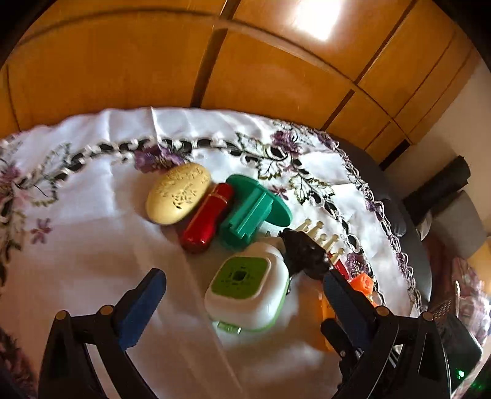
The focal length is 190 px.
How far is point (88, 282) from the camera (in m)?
0.10
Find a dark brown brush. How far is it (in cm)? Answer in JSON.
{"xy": [303, 251], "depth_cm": 14.3}
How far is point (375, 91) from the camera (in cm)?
38.8
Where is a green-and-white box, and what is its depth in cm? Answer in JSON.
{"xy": [245, 288], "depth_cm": 10.8}
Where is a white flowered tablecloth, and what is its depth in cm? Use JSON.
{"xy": [91, 245], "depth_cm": 11.3}
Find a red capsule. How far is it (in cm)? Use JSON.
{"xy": [207, 221], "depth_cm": 15.0}
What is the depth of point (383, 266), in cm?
24.6
